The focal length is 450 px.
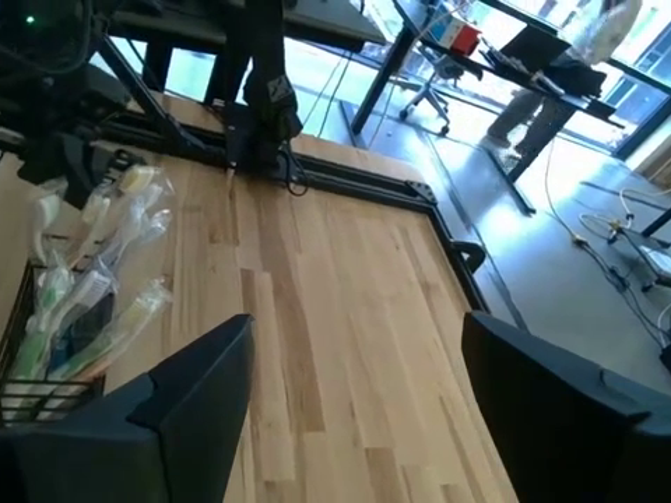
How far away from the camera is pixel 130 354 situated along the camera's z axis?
0.474 metres

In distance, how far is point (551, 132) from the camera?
3197 mm

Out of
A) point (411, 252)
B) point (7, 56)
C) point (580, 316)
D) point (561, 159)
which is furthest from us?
point (561, 159)

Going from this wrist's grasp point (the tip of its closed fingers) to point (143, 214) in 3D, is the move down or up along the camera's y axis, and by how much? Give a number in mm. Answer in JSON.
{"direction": "up", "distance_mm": 49}

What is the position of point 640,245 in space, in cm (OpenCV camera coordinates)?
(225.2, -4.6, 335.8)

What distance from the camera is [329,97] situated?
122.03 inches

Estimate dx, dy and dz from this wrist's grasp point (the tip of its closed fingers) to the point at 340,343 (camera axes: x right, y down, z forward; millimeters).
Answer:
(-1, 104, 497)

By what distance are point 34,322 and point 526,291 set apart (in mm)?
2578

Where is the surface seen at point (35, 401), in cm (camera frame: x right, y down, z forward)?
(-23.6, 11.8, 34.5)

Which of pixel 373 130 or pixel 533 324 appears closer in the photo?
pixel 533 324

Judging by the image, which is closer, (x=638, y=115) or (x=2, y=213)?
(x=2, y=213)

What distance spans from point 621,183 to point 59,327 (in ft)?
16.900

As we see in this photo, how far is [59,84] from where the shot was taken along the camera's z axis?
393 mm

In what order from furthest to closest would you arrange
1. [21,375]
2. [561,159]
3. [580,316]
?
[561,159] > [580,316] > [21,375]

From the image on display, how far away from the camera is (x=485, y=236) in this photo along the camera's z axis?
9.091ft

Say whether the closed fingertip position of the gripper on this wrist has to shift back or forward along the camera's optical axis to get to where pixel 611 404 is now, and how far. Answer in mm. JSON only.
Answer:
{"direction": "back", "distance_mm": 46}

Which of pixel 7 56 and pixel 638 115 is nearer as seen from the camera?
pixel 7 56

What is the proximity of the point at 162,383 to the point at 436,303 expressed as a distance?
0.712m

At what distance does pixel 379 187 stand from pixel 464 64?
1790 millimetres

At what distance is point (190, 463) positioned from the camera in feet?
0.218

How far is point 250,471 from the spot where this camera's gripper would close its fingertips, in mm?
401

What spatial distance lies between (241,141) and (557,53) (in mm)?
2578

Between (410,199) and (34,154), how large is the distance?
0.672 m

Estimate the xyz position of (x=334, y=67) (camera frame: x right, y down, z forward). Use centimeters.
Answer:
(-0.5, -141.0, 345.3)

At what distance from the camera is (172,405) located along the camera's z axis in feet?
0.202

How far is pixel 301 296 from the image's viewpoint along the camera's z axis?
63.3 centimetres

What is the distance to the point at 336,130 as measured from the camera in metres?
2.825
